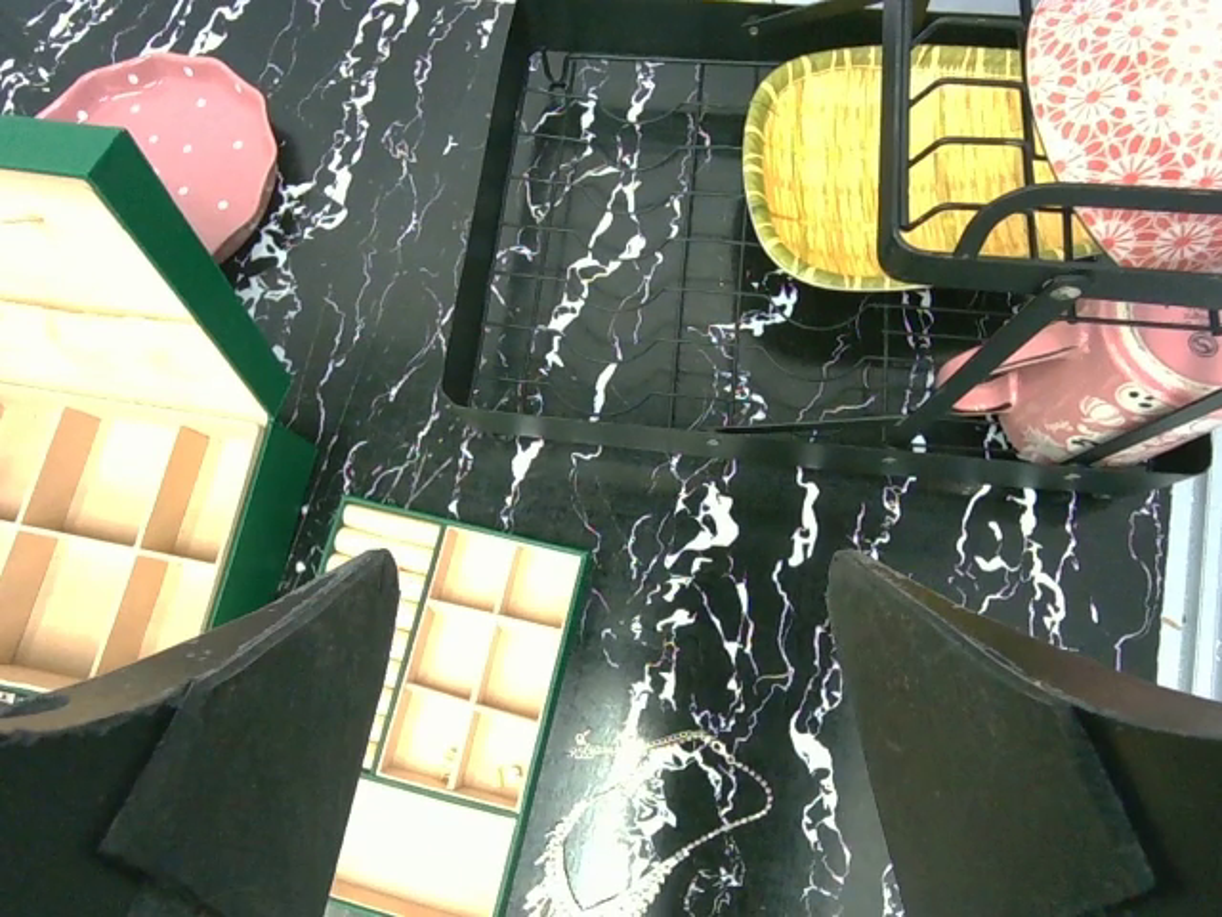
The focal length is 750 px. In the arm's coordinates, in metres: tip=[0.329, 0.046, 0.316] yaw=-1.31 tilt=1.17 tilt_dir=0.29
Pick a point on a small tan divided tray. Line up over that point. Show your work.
Small tan divided tray: at (485, 600)
Where the gripper would land: (651, 651)
Gap right in the picture ≈ -0.098 m
Gap up in the picture ≈ 0.030 m
Picture right, in the arm's axes = (cos(yaw), sin(yaw)) = (cos(-1.31), sin(-1.31)) = (0.258, -0.966)
Picture up, in the arm's axes = (-sin(yaw), cos(yaw)) = (0.966, 0.258)
Move = gap right × picture right + gap up × picture up = -0.098 × (0.258, -0.966) + 0.030 × (0.966, 0.258) = (0.004, 0.102) m
Goal = tip + move = (0.329, 0.046) + (0.004, 0.102) = (0.333, 0.148) m
Distance to move = √(0.004² + 0.102²) = 0.102 m
Already lined up (within 0.02 m)? 0.102 ≥ 0.02, so no
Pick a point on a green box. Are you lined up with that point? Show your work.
Green box: at (155, 478)
Where the gripper would land: (651, 651)
Gap right in the picture ≈ -0.320 m
Gap up in the picture ≈ 0.110 m
Picture right, in the arm's axes = (cos(yaw), sin(yaw)) = (cos(-1.31), sin(-1.31)) = (0.258, -0.966)
Picture up, in the arm's axes = (-sin(yaw), cos(yaw)) = (0.966, 0.258)
Move = gap right × picture right + gap up × picture up = -0.320 × (0.258, -0.966) + 0.110 × (0.966, 0.258) = (0.024, 0.338) m
Goal = tip + move = (0.329, 0.046) + (0.024, 0.338) = (0.353, 0.384) m
Distance to move = √(0.024² + 0.338²) = 0.339 m
Lined up (within 0.02 m)? 0.339 ≥ 0.02, so no
